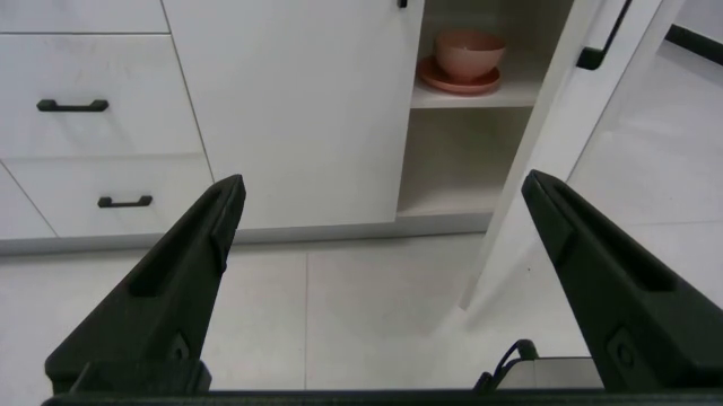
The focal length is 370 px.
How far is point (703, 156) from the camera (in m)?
1.340
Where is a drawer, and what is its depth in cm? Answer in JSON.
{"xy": [71, 69], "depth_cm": 59.5}
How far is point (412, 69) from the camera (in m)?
0.625
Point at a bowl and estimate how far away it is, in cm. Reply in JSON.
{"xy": [465, 51], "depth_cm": 70.0}
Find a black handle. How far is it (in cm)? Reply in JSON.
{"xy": [49, 106], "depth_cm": 61.5}
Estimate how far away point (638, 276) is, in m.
0.087
